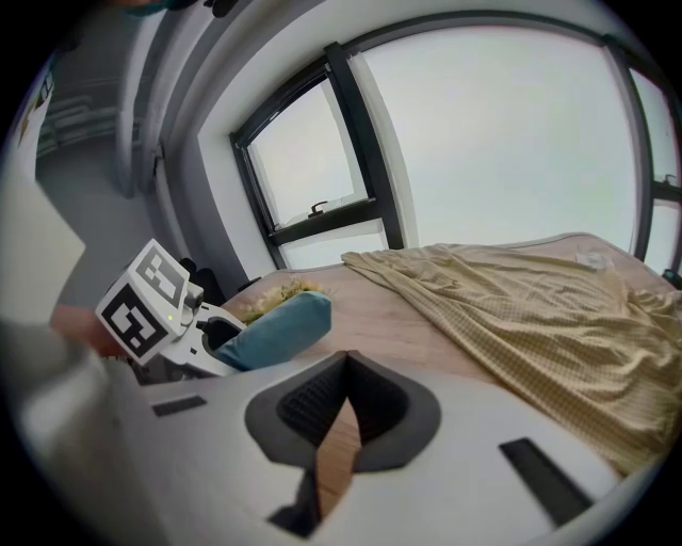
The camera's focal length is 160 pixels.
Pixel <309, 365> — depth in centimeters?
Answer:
~8 cm.
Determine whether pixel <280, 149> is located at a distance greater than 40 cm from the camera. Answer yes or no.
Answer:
Yes.
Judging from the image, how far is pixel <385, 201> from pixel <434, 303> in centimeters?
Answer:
~58 cm.
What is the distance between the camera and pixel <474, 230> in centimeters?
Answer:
~64 cm.
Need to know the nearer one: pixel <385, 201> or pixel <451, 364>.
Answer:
Pixel <451, 364>.
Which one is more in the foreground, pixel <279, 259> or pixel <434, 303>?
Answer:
Pixel <434, 303>.
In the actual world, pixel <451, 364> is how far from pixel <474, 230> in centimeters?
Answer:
~76 cm.
